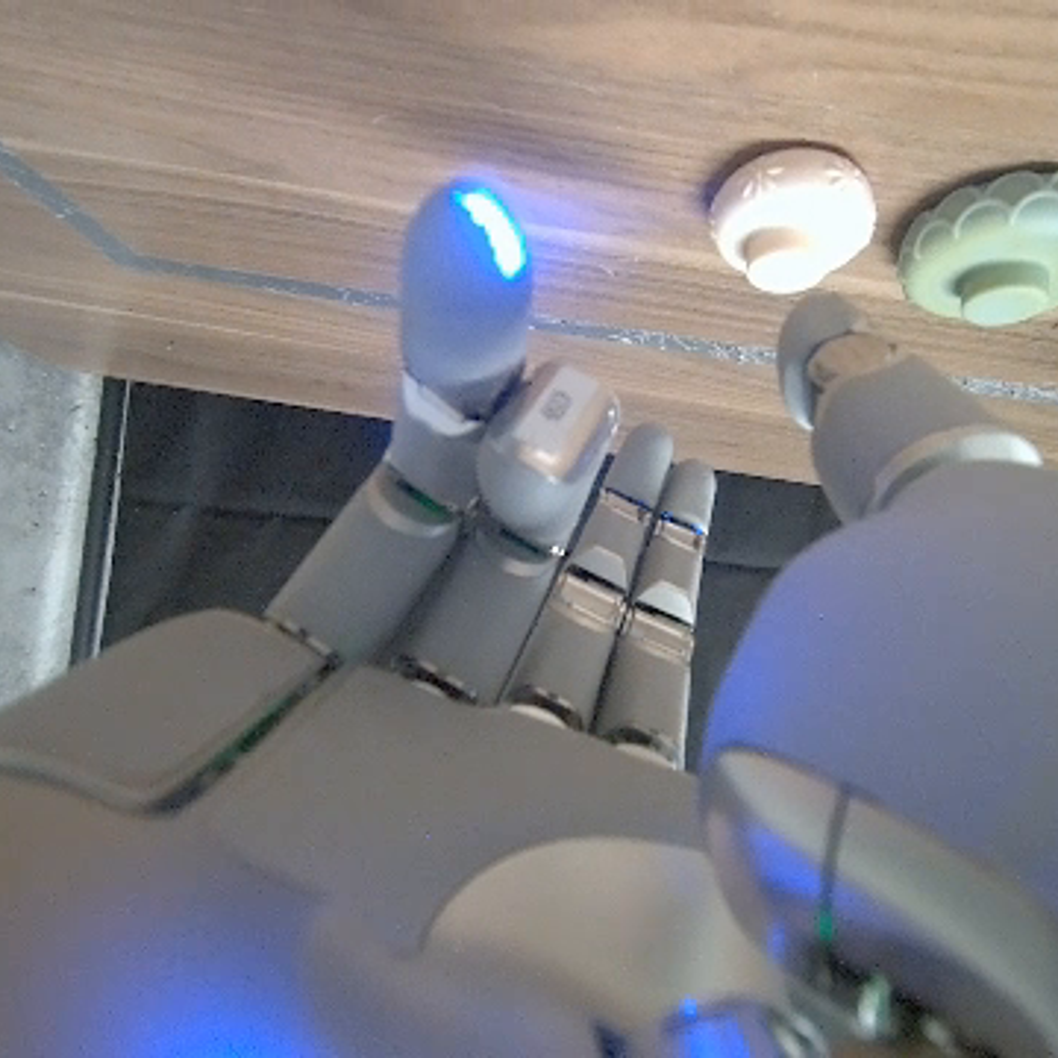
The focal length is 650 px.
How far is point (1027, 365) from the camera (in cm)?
30.7
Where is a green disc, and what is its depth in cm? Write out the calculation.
Location: (1015, 248)
Endpoints: (995, 179), (1036, 314)
Size in the image = sqrt((1036 - 995)^2 + (314 - 179)^2) = 141 px
Actual size ≈ 4.5 cm
Depth = focal length * actual size / size in the image = 650 * 4.5 / 141 = 20.7 cm
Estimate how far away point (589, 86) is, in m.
0.180
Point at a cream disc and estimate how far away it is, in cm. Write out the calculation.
Location: (792, 216)
Endpoints: (751, 160), (836, 269)
Size in the image = sqrt((836 - 751)^2 + (269 - 160)^2) = 138 px
Actual size ≈ 4.2 cm
Depth = focal length * actual size / size in the image = 650 * 4.2 / 138 = 19.8 cm
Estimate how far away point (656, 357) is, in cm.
35.7
